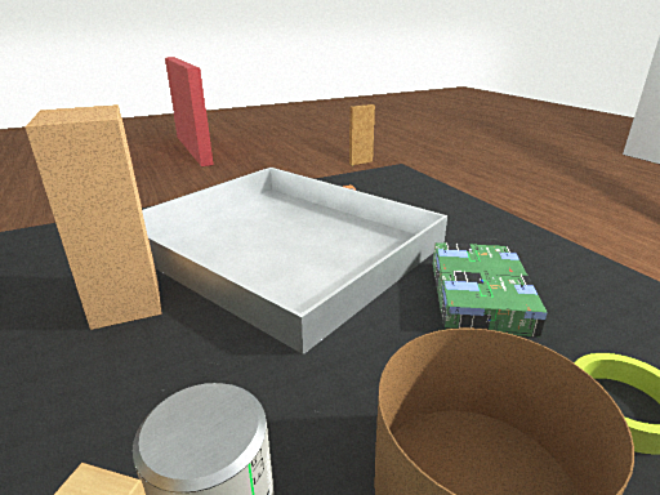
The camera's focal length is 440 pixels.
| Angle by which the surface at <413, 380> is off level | 89° |
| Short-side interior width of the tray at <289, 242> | 0.31 m |
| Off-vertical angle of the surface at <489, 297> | 90° |
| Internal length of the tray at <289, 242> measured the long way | 0.37 m |
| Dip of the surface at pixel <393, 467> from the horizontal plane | 90° |
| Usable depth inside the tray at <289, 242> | 0.04 m |
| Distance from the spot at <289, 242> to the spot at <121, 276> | 0.26 m |
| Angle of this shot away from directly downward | 62° |
